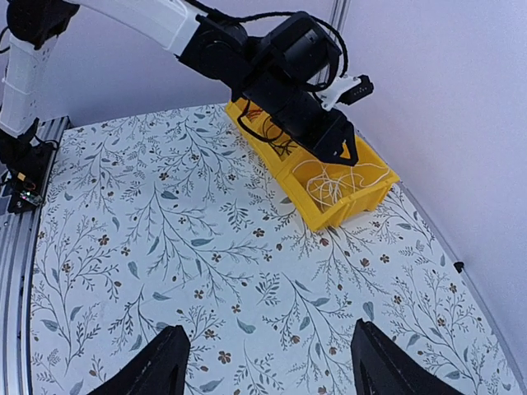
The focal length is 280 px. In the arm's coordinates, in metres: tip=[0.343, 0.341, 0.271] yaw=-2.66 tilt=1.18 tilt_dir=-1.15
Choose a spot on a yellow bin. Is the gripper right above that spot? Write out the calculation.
Yellow bin: at (293, 166)
Going straight down, the gripper lands at: (241, 384)
Error right in the picture ~ 0.075 m
Error up in the picture ~ 0.324 m
Picture right, in the arm's axes = (cos(yaw), sin(yaw)) = (cos(-2.66), sin(-2.66)) = (-0.886, -0.463)
Picture up, in the arm's axes = (-sin(yaw), cos(yaw)) = (0.463, -0.886)
Move = error right * picture right + error up * picture up = 0.075 * (-0.886, -0.463) + 0.324 * (0.463, -0.886) = (0.084, -0.322) m
New position = tip + move = (0.343, 0.341) + (0.084, -0.322) = (0.427, 0.019) m
Distance to move = sqrt(0.084**2 + (-0.322)**2) = 0.333 m
Lined up (within 0.02 m)? 0.333 >= 0.02, so no
